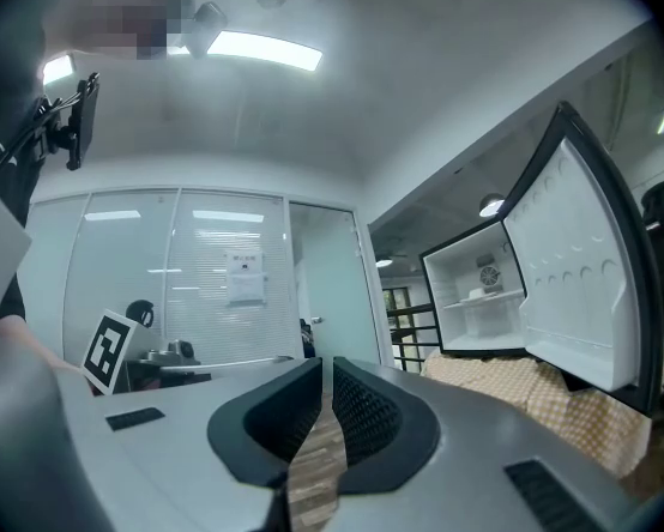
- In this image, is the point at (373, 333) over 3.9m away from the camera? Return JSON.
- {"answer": false}
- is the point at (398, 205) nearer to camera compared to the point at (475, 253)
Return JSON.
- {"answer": false}
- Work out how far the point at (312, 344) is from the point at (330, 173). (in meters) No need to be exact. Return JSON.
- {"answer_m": 2.2}
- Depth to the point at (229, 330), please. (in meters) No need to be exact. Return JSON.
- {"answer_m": 1.3}
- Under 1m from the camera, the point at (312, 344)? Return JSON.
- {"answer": false}
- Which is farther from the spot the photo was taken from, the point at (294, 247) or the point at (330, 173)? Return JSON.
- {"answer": "point at (330, 173)"}
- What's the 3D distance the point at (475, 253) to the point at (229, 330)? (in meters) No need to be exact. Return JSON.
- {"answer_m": 1.7}
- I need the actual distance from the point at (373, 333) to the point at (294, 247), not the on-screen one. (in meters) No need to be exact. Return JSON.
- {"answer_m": 1.3}
